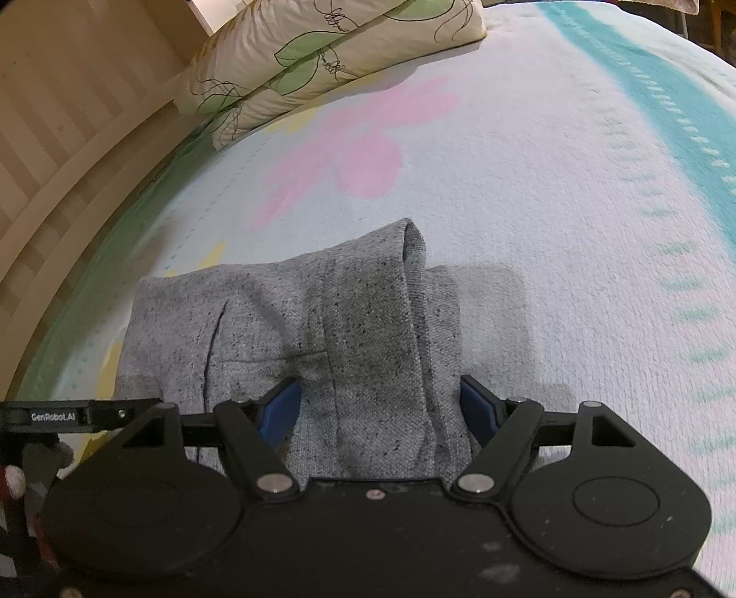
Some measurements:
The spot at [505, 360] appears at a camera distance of 0.135 m.
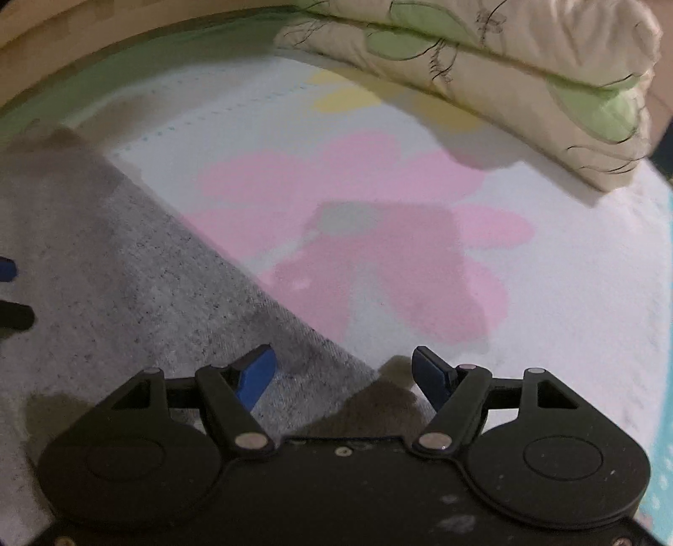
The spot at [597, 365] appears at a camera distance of 0.158 m.
